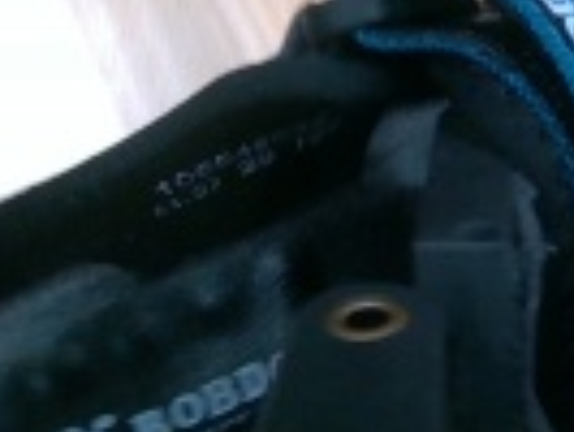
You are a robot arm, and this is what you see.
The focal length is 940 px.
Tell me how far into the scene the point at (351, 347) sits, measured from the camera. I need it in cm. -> around 6.8 centimeters
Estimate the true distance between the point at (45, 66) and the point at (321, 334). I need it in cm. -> around 12.1 centimeters
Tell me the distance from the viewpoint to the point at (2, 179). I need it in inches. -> around 7.0 inches
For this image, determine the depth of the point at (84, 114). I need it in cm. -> around 17.6 centimeters
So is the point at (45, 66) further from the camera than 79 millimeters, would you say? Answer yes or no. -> yes
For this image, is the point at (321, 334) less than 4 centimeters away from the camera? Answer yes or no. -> no
